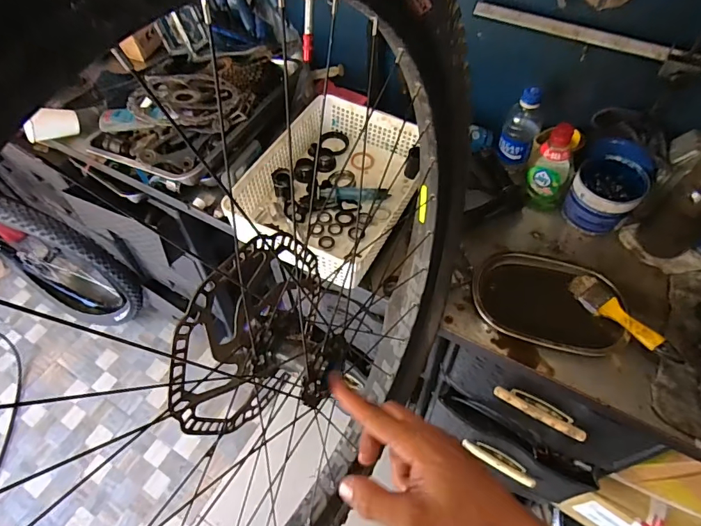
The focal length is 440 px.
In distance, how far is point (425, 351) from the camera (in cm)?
64.5

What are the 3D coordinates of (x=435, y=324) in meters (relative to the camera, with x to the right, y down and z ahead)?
(0.124, 0.090, 0.645)

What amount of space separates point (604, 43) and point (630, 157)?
7.23 inches

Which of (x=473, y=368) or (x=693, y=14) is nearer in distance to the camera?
(x=693, y=14)

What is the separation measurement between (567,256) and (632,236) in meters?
0.111

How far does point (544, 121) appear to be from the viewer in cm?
75.7

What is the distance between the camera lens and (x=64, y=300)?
1.596 meters

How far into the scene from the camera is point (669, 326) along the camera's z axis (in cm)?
65.6

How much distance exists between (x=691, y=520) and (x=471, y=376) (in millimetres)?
525

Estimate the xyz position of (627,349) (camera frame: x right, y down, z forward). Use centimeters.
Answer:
(38.8, 12.1, 62.7)

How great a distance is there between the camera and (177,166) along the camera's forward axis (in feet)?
2.455

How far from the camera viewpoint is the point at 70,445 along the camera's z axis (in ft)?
4.596

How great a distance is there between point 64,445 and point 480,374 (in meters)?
1.393

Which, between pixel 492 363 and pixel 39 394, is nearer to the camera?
pixel 492 363

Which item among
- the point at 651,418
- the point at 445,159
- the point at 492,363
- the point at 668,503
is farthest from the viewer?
the point at 668,503

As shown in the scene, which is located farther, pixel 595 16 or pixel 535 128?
pixel 535 128

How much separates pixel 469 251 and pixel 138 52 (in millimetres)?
931

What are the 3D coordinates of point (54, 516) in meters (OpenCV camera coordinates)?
(-0.879, 0.752, 1.281)

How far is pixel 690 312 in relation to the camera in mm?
663

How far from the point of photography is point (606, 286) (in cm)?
66.5

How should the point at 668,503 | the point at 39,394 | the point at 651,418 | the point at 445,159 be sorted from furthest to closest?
the point at 39,394 → the point at 668,503 → the point at 651,418 → the point at 445,159

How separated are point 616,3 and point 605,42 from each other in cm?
5.0

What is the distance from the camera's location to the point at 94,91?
98.3 centimetres
